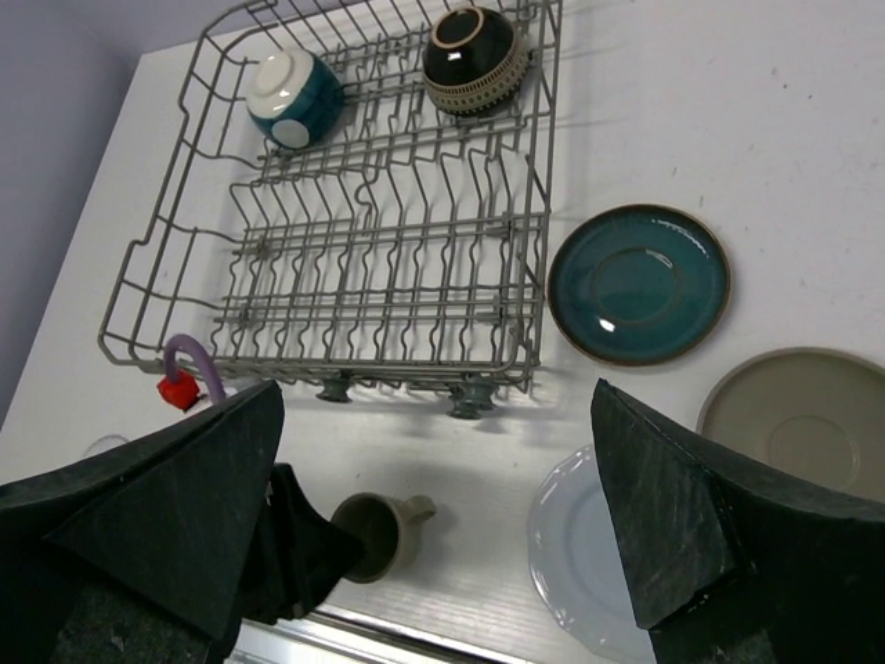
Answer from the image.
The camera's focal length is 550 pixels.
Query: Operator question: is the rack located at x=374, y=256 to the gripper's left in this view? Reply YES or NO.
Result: YES
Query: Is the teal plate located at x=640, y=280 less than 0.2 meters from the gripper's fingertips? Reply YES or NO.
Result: NO
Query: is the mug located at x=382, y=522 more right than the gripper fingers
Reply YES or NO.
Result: NO
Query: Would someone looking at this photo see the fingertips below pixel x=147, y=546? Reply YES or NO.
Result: NO
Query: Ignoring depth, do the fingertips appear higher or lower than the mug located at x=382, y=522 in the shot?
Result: higher
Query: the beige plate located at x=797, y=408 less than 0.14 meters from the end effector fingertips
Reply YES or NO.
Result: NO
